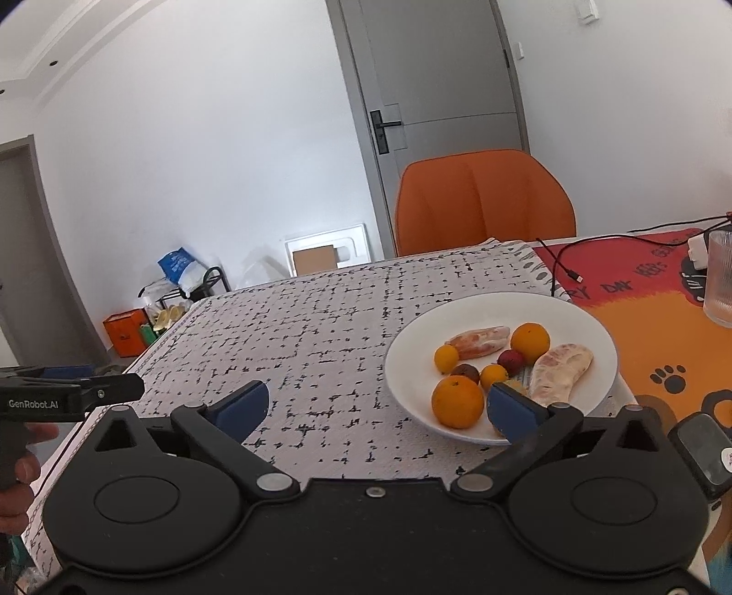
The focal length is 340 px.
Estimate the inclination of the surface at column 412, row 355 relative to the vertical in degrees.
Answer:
About 50°.
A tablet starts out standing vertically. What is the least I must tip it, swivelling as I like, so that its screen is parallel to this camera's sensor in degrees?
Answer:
About 25°.
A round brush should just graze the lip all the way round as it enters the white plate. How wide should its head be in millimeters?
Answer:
About 190 millimetres.
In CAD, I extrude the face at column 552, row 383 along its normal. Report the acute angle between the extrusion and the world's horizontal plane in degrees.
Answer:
About 82°.
